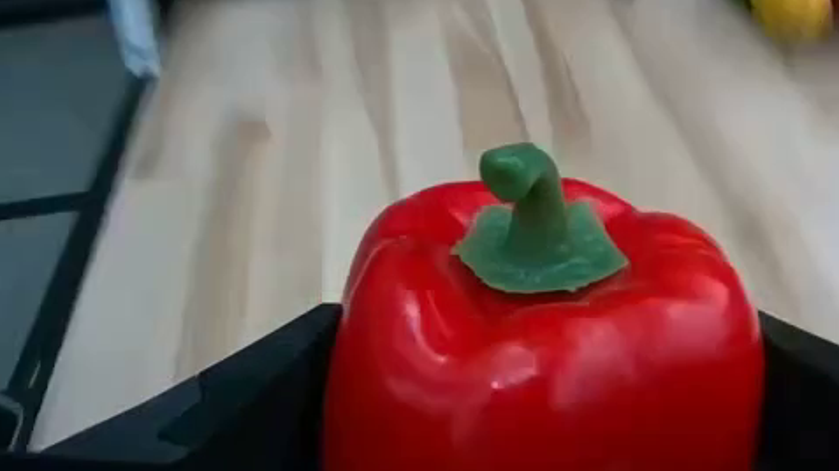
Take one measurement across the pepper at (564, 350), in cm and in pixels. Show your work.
True size ~ 6.3 cm
Edge pixels: (335, 350), (760, 350)
Size in the image = 760 - 335 = 425 px
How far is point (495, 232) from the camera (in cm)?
9.2
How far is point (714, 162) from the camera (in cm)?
33.6
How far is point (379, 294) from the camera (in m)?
0.081
